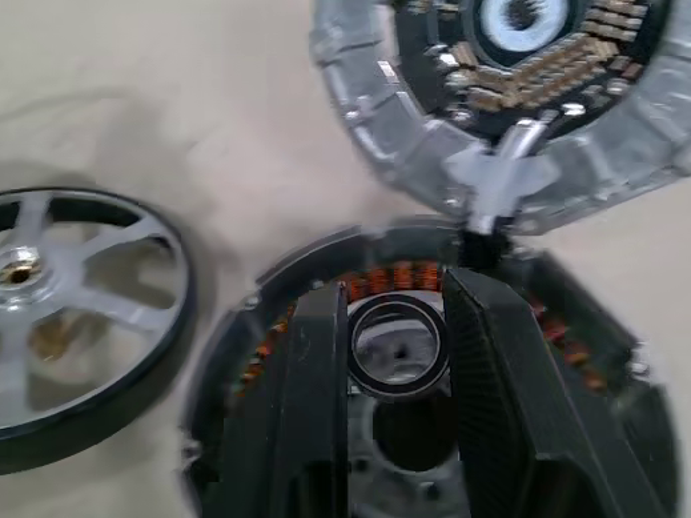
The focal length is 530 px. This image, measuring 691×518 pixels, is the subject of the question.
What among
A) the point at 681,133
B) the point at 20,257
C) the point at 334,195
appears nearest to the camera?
the point at 681,133

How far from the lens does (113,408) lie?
12.0 centimetres

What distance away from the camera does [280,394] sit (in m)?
0.068

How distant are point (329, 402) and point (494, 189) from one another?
0.242 feet

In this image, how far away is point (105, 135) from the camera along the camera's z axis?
20.8cm

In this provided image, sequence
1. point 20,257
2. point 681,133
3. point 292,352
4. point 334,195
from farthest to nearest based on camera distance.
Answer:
point 334,195 → point 20,257 → point 681,133 → point 292,352

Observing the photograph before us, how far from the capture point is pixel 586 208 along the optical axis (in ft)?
0.380

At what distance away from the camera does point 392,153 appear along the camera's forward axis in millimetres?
128

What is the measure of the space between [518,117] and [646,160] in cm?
2.8

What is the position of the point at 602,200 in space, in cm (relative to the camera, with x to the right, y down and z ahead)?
(5.6, -1.3, 11.3)

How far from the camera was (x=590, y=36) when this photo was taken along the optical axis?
0.351 ft

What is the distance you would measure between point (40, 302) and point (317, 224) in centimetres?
8.1

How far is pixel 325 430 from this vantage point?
0.062 metres

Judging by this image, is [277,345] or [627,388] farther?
[627,388]

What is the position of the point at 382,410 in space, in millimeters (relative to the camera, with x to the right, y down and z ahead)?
(8, 32, 110)

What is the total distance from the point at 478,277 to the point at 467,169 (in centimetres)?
3.8

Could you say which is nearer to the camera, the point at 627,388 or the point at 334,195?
the point at 627,388

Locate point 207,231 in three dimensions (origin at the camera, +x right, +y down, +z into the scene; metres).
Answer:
(-0.046, -0.009, 0.174)

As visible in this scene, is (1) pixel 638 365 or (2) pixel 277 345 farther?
(1) pixel 638 365

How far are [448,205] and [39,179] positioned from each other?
0.159 metres

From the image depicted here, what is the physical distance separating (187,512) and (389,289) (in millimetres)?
72

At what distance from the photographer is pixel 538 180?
0.382ft

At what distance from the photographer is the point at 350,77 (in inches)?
4.91
